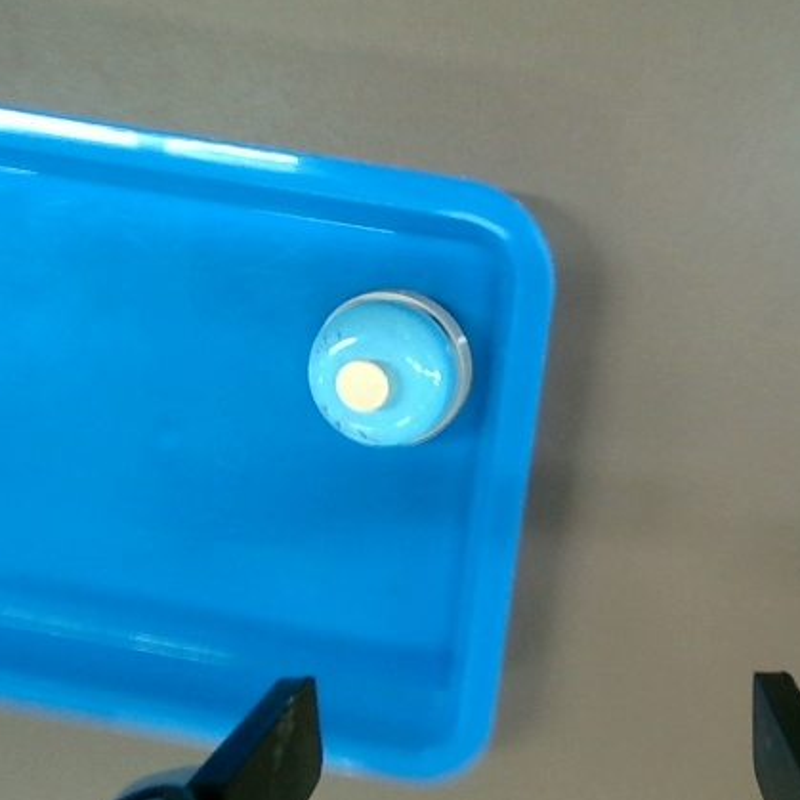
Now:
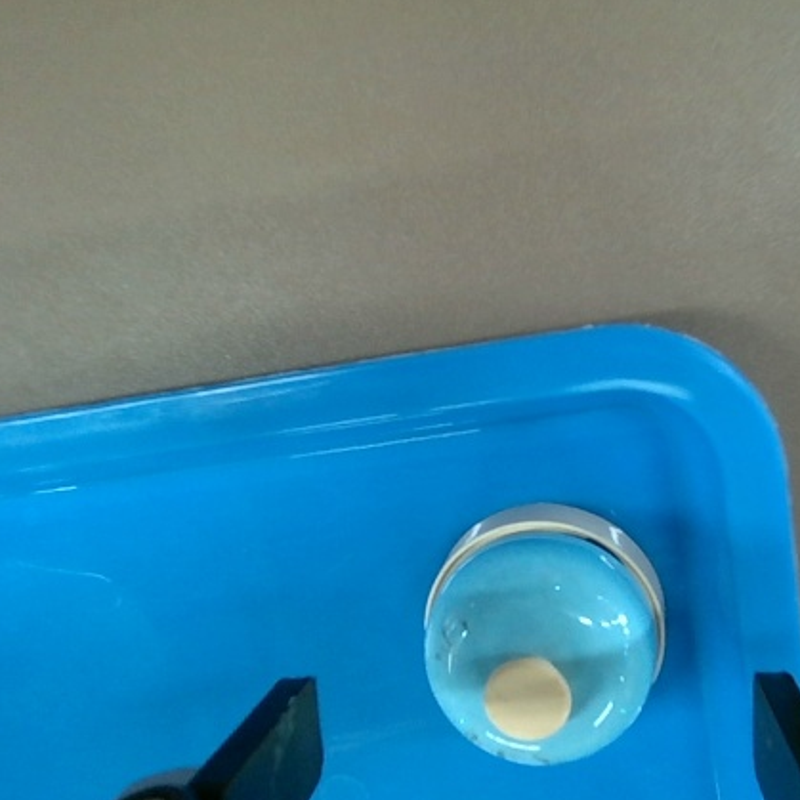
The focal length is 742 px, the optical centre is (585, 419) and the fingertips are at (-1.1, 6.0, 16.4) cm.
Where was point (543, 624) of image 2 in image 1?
[387, 351]
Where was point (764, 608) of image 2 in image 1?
[513, 407]
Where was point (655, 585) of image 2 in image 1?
[468, 365]
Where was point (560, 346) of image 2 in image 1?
[444, 186]
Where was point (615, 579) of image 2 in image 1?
[441, 347]
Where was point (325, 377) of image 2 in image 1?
[298, 157]
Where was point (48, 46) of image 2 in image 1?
out of view
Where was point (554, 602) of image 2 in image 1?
[400, 343]
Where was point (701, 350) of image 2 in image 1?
[522, 215]
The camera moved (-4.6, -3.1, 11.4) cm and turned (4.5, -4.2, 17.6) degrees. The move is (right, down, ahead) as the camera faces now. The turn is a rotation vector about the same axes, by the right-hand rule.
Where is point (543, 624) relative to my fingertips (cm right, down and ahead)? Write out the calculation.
In image 1: (387, 351)
Lens distortion: small
Without the rotation = (387, 351) rotated by (-4.5, 4.2, -17.6) degrees = (441, 463)
Disparity in y = 463 - 624 = -161 px
Pixels from centre = 463 - 419 = 44 px
Depth = (focal length · move down - pixels from centre · move ahead) / disparity = (742 · (-3.1) - 44 · 11.4) / (-161) = (-2300.2 - 501.6) / (-161) = -2801.8 / (-161) = 17.4 cm
Right of the camera = (x - centre x) · depth / focal length = (543 - 585) · 17.4 / 742 = -1.0 cm
Down from the camera = (y - centre y) · depth / focal length = (624 - 419) · 17.4 / 742 = 4.8 cm
From the fingertips = (right, down, depth) - fingertips = (-1.0, 4.8, 17.4) - (-1.1, 6.0, 16.4) = (0.1, -1.2, 1.0) cm
Would closing now pinch that exact spot? maybe
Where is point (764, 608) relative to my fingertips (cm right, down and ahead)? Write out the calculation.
In image 1: (513, 407)
Lens distortion: small
Without the rotation = (513, 407) rotated by (-4.5, 4.2, -17.6) degrees = (575, 478)
Disparity in x = 575 - 764 = -189 px
Pixels from centre = 575 - 585 = -10 px
Depth = (focal length · move right - pixels from centre · move ahead) / disparity = (742 · (-4.6) - (-10) · 11.4) / (-189) = (-3413.2 - (-114)) / (-189) = -3299.2 / (-189) = 17.5 cm
Right of the camera = (x - centre x) · depth / focal length = (764 - 585) · 17.5 / 742 = 4.2 cm
Down from the camera = (y - centre y) · depth / focal length = (608 - 419) · 17.5 / 742 = 4.5 cm
From the fingertips = (right, down, depth) - fingertips = (4.2, 4.5, 17.5) - (-1.1, 6.0, 16.4) = (5.3, -1.5, 1.1) cm
Would closing now pinch that exact spot? no
